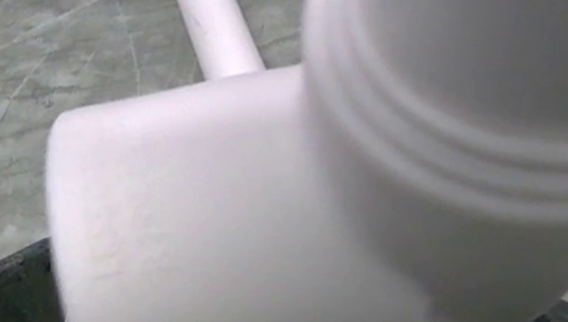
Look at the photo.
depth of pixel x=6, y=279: 115 millimeters
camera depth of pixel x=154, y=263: 72 millimeters
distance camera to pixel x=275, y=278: 72 millimeters
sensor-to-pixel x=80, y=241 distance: 73 millimeters
